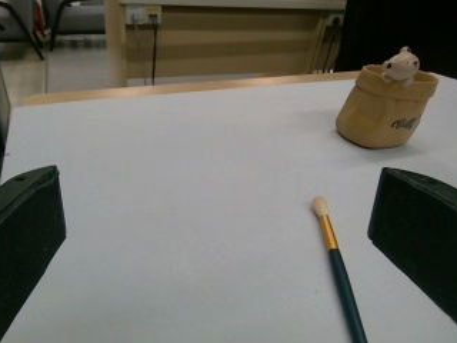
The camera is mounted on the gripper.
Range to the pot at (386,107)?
32.1 centimetres
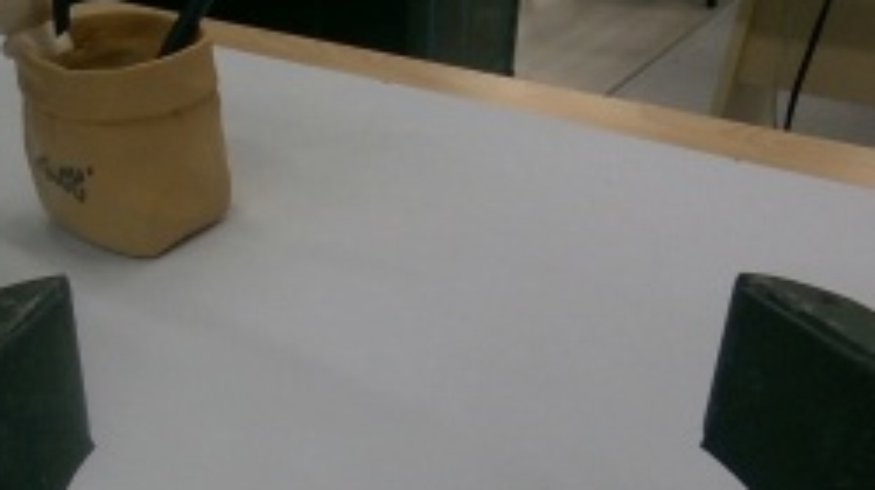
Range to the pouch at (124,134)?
27.2 centimetres
